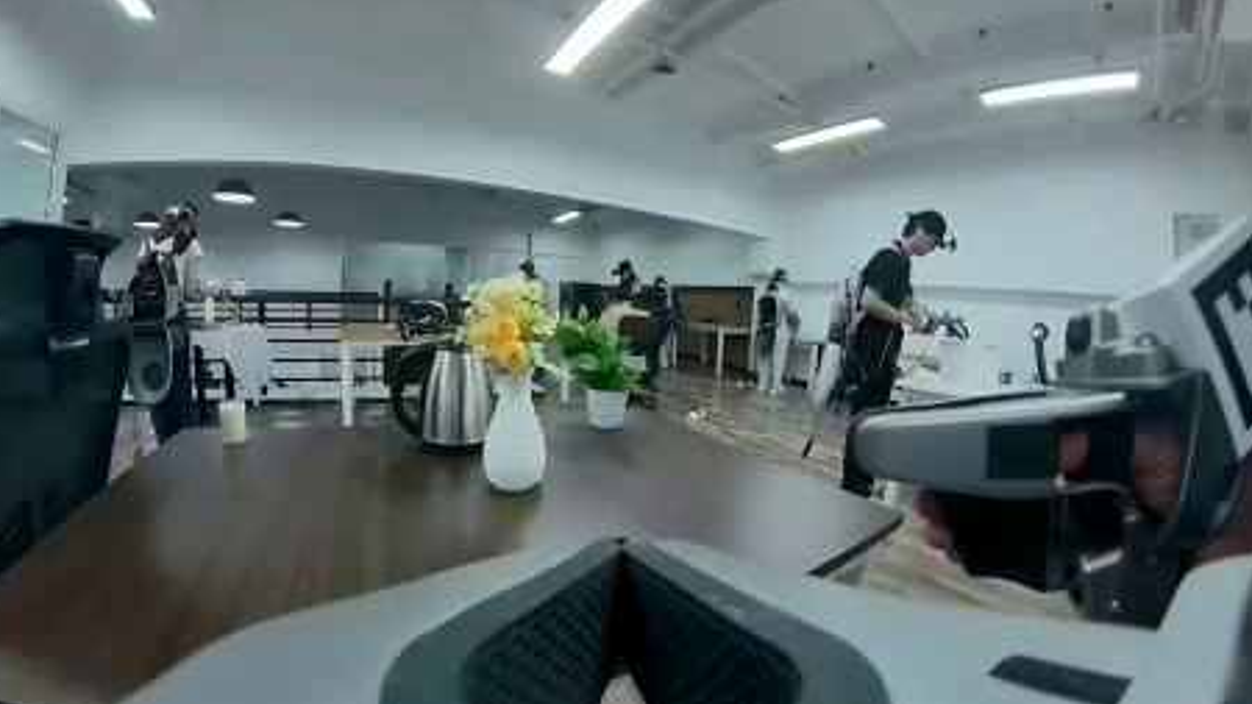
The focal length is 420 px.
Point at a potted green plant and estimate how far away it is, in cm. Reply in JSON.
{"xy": [591, 346], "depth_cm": 102.9}
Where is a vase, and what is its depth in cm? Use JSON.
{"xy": [518, 441], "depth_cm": 63.3}
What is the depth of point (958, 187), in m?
3.576
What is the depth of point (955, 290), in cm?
374.4
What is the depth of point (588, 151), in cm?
420.4
